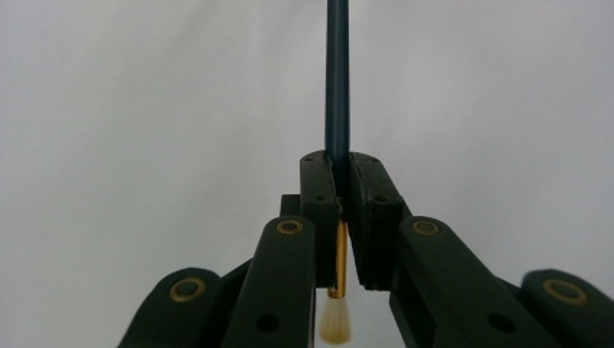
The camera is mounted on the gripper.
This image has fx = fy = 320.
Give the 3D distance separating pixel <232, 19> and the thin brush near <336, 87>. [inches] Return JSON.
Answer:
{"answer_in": 4.5}
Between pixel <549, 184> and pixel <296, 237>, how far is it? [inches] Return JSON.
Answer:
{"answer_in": 6.2}
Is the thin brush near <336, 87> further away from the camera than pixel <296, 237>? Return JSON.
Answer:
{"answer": true}
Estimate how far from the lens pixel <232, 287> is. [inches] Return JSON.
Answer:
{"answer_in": 2.5}
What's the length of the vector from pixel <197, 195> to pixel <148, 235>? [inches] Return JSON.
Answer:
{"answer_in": 1.4}
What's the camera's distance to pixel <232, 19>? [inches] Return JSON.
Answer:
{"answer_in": 6.8}
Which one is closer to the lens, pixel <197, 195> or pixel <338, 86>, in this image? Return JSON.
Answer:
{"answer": "pixel <338, 86>"}
